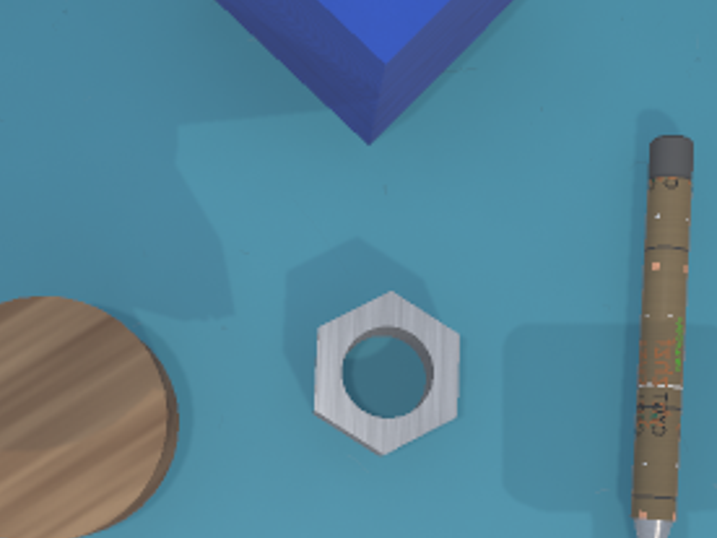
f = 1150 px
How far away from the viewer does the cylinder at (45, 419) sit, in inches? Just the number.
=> 9.6
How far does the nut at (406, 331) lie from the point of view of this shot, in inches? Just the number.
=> 10.2
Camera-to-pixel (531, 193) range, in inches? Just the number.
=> 11.2
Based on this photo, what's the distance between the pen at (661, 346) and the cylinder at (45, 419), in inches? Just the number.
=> 5.5
